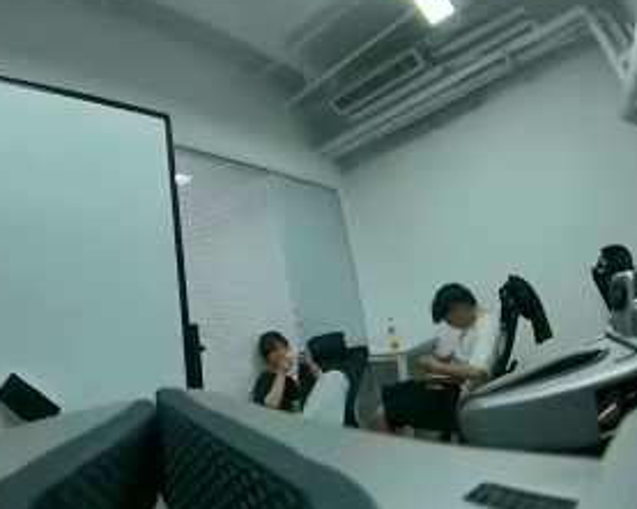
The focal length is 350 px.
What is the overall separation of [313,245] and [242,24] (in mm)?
2058

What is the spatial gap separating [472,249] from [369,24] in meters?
2.224

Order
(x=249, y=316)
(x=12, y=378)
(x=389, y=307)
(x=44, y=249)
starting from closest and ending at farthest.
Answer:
1. (x=12, y=378)
2. (x=44, y=249)
3. (x=249, y=316)
4. (x=389, y=307)

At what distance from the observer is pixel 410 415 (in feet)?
6.644

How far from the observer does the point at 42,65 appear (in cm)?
139.4

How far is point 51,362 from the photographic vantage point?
486 millimetres

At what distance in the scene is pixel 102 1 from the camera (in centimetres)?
182.1

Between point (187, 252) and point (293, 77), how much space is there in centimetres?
239.3

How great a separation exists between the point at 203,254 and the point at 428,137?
2730 millimetres

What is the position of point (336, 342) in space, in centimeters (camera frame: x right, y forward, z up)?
(13.4, 237.9, -56.6)

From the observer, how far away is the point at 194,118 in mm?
2405

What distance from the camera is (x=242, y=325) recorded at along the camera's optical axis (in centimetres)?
241.1

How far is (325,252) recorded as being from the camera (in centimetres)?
354.3

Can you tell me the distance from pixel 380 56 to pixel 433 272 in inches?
84.59

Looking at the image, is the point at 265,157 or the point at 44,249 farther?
the point at 265,157

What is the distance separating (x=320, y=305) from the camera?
3.256 meters

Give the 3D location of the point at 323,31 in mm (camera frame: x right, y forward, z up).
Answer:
(180, 2910, 1966)

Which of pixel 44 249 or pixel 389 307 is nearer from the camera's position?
pixel 44 249

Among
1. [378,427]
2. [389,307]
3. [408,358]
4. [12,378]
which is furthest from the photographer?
[389,307]

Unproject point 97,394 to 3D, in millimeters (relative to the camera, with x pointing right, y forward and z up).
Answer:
(-391, 546, -285)

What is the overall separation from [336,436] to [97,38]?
8.878 feet

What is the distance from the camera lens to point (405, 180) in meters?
3.843

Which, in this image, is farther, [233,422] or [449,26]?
[449,26]
